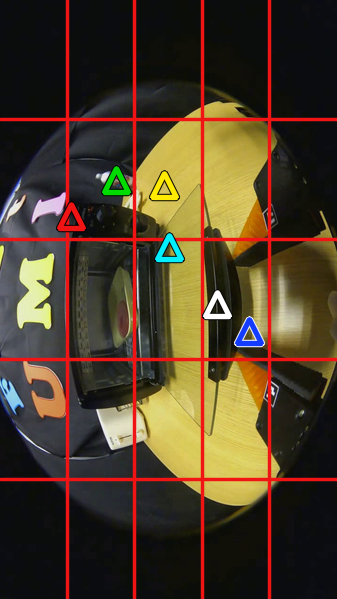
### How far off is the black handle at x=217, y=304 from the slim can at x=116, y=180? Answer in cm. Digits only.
57.7

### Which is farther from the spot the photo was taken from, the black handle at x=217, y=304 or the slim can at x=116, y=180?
slim can

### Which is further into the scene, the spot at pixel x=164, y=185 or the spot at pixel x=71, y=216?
spot at pixel x=71, y=216

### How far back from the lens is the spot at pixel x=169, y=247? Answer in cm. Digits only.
26.2

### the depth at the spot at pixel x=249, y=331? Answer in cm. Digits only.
13.9

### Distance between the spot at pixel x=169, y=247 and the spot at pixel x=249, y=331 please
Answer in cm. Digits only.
20.3

